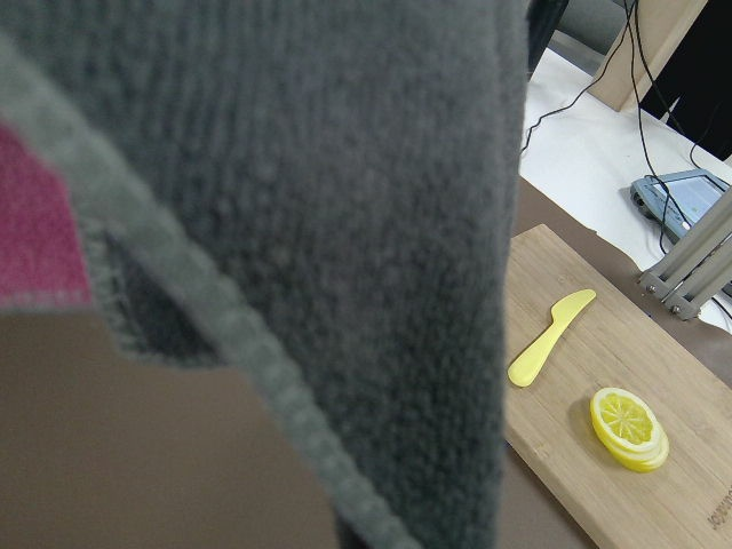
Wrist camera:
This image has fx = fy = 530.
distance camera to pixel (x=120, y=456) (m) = 0.359
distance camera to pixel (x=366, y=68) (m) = 0.091
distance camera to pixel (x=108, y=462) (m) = 0.355
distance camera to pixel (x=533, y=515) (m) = 0.402
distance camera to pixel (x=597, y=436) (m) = 0.433
